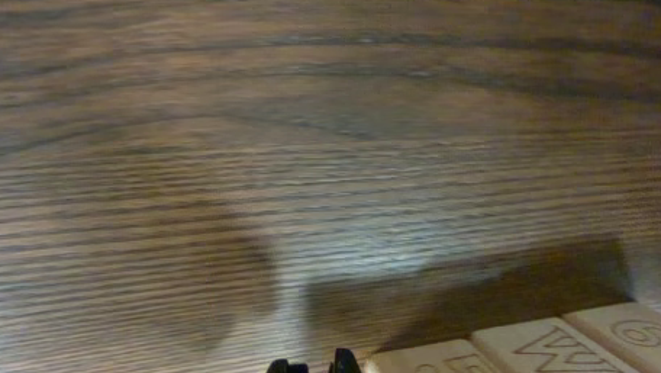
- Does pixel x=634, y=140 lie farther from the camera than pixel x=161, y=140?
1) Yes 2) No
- 1
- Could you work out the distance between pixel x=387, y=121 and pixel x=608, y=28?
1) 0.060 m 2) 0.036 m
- 1
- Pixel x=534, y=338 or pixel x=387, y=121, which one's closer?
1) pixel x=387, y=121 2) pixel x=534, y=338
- 1
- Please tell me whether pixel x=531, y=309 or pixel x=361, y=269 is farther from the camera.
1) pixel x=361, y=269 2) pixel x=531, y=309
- 2
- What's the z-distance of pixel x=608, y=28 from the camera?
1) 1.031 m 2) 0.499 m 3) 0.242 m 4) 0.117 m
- 4
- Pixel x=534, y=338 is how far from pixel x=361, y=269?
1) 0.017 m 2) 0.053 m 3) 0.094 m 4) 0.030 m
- 2
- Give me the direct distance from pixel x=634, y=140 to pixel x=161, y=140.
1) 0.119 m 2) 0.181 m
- 1
